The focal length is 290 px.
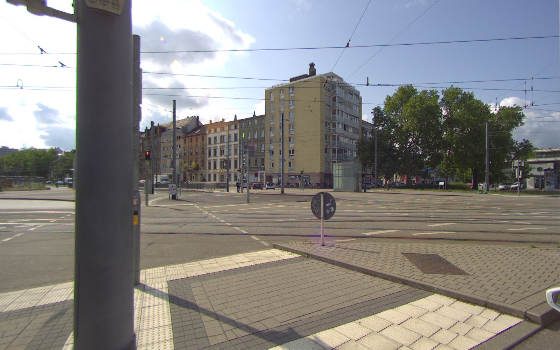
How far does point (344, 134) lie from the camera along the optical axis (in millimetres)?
64508

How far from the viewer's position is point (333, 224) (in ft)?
31.6

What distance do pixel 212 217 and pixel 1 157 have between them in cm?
3920

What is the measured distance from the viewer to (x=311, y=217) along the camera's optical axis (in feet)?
36.2

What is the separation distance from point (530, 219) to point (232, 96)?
13.8 meters

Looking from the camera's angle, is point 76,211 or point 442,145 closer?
point 76,211

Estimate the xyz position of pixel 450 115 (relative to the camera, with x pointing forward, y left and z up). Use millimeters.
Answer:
(53462, -31377, 11003)

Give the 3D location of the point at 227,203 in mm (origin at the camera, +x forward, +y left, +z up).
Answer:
(16757, 3213, -1490)

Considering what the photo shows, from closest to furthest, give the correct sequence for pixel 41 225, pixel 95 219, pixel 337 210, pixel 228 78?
1. pixel 228 78
2. pixel 337 210
3. pixel 41 225
4. pixel 95 219

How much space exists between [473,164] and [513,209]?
48941 mm

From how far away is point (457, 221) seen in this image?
10430 mm

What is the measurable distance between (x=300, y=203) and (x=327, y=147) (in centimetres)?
4793

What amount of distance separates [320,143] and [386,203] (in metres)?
42.2

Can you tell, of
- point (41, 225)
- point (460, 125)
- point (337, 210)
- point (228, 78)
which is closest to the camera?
point (228, 78)

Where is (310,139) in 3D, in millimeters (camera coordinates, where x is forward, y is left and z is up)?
(61445, -6043, 7681)

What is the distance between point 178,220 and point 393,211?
31.0 ft

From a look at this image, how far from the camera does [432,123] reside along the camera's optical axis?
5142 centimetres

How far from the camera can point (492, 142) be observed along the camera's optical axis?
192ft

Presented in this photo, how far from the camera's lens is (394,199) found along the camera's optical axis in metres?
22.7

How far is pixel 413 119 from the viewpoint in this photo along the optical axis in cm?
5136

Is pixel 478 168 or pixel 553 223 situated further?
pixel 478 168

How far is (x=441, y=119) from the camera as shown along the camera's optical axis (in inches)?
2411

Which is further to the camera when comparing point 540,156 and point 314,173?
point 540,156
